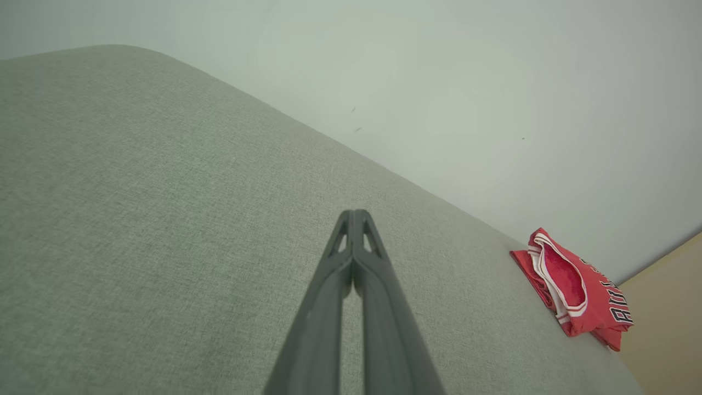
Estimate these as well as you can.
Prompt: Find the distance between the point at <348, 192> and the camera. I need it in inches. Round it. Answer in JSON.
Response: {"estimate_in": 14}

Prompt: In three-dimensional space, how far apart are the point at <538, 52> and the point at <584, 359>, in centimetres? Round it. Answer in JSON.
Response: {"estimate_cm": 58}

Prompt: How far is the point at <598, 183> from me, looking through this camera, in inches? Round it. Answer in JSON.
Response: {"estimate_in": 29}

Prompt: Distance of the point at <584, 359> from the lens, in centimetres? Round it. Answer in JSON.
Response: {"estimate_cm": 38}

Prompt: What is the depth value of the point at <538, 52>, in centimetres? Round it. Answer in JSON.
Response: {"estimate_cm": 53}

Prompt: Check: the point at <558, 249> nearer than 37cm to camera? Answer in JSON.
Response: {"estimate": false}

